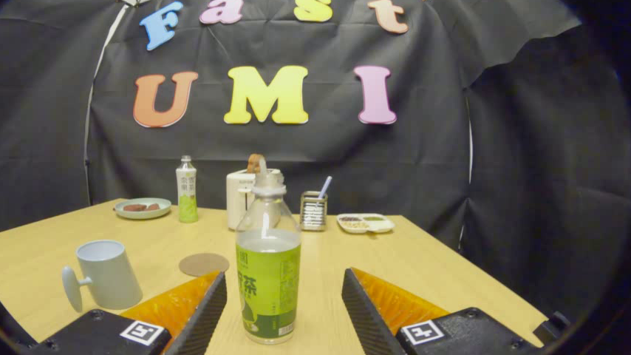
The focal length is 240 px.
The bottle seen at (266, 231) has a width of 5 cm.
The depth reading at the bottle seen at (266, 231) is 19 cm.
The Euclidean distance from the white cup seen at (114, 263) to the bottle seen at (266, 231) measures 21 cm.
